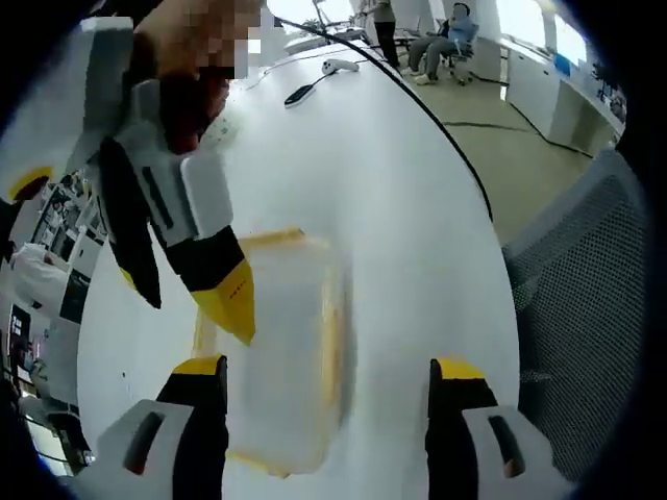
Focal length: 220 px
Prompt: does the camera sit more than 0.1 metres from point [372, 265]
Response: Yes.

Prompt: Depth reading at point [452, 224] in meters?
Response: About 0.211 metres.

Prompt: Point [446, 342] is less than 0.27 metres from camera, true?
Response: Yes.

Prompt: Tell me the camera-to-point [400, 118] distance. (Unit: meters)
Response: About 0.320 metres.

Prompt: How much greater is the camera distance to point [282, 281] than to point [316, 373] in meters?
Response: About 0.052 metres.

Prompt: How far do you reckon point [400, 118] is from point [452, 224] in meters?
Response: About 0.238 metres.

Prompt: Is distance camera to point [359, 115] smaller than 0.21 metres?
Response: No.

